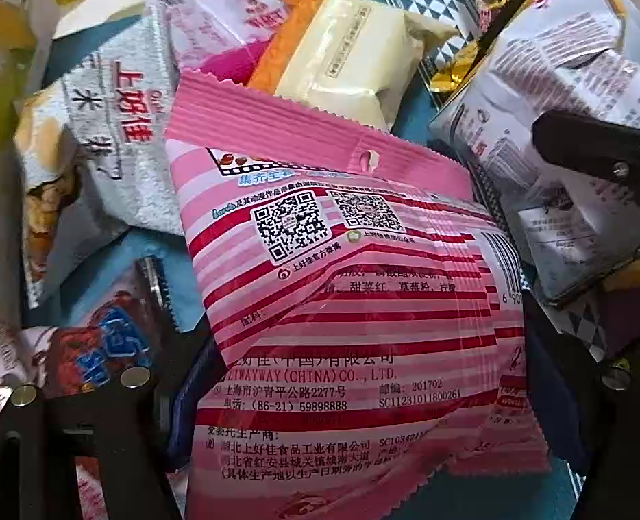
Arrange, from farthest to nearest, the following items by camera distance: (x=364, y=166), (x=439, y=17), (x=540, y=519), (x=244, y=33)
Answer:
(x=439, y=17)
(x=244, y=33)
(x=540, y=519)
(x=364, y=166)

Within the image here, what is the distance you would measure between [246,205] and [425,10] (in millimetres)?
214

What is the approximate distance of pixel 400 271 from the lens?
8.7 centimetres

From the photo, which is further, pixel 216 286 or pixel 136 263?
pixel 136 263

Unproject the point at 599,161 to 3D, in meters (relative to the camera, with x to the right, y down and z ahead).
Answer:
(0.076, -0.025, 0.095)

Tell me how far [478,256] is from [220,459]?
0.075 metres

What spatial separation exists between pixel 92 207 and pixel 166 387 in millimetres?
125

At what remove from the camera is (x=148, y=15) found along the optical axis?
0.552ft

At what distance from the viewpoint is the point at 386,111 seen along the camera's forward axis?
0.161 meters

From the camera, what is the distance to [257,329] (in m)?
0.079

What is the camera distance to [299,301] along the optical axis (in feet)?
0.264

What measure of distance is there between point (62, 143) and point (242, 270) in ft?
0.357

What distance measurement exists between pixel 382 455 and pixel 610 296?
15.0cm

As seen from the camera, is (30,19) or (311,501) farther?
(30,19)

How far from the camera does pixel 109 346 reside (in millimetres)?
140

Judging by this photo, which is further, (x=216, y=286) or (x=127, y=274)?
(x=127, y=274)

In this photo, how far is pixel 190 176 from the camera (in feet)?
0.285

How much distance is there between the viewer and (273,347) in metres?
0.079

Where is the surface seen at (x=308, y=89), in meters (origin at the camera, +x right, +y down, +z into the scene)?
(-0.005, -0.063, 0.148)

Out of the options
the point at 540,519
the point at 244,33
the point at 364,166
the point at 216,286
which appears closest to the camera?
the point at 216,286

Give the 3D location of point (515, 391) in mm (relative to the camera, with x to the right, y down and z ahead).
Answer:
(47, 35, 94)

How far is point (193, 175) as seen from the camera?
8.7 centimetres

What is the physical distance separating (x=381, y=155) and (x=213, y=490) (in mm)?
90
